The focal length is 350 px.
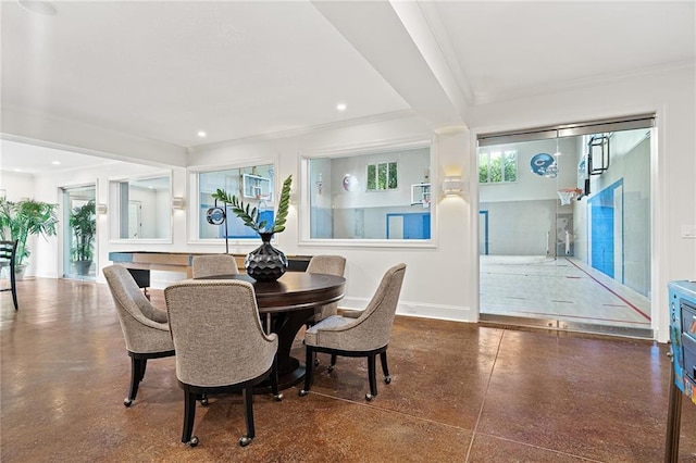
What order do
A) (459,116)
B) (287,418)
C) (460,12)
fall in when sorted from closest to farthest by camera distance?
(287,418)
(460,12)
(459,116)

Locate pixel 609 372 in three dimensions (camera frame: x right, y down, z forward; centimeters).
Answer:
(213, 115, 286)

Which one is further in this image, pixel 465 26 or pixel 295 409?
pixel 465 26

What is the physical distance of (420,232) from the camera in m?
4.98

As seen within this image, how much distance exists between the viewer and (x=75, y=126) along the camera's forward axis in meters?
5.07

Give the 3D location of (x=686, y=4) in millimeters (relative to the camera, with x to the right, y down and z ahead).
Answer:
(2438, -1632, 2527)

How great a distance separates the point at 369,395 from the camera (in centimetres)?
241

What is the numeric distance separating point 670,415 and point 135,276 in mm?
6735

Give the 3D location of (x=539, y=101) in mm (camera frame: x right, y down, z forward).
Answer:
(2216, -1501, 4055)

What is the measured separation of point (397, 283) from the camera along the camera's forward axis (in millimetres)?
2387

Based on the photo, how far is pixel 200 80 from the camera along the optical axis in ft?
12.1

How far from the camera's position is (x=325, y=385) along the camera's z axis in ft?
8.64

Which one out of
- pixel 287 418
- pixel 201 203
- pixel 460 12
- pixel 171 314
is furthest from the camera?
pixel 201 203

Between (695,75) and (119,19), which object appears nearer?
(119,19)

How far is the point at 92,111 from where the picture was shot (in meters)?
4.61

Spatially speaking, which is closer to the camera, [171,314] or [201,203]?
[171,314]

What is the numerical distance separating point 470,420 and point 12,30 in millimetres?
4360

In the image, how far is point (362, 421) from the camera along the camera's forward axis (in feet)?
6.99

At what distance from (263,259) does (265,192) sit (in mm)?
3596

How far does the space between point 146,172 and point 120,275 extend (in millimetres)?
5904

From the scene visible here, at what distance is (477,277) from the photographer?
14.6 feet

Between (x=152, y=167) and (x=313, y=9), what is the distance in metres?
6.09

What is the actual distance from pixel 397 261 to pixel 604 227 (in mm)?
2466
